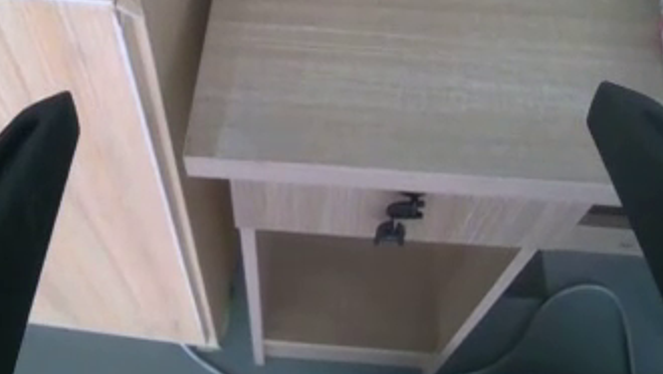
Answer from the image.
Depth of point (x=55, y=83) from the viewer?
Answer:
It's 47.7 centimetres away.
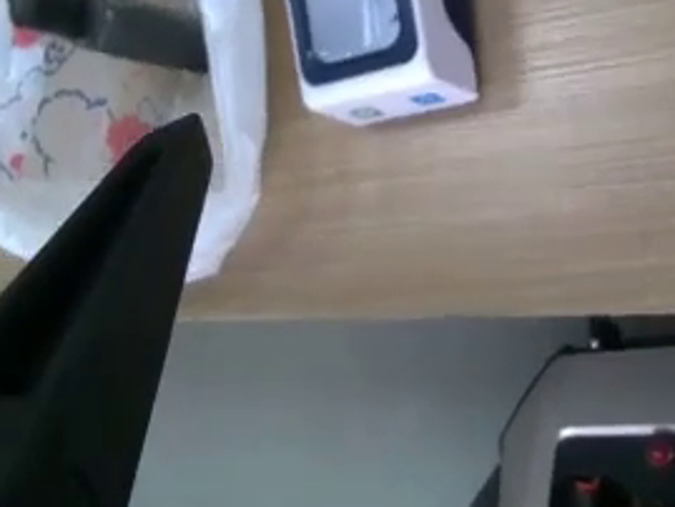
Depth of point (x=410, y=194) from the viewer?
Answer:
It's 50.2 centimetres away.
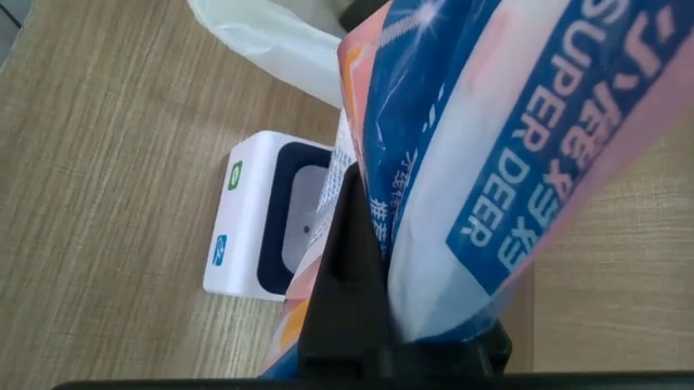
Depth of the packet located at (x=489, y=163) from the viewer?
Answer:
It's 5.1 centimetres away.
